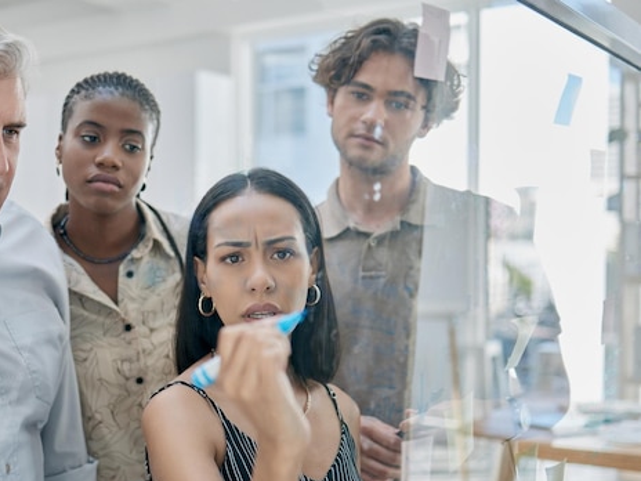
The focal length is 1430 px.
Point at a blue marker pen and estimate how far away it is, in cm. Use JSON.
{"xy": [214, 362], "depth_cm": 133.3}
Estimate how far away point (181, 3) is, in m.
1.690
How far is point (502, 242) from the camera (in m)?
1.981
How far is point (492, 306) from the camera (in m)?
1.971
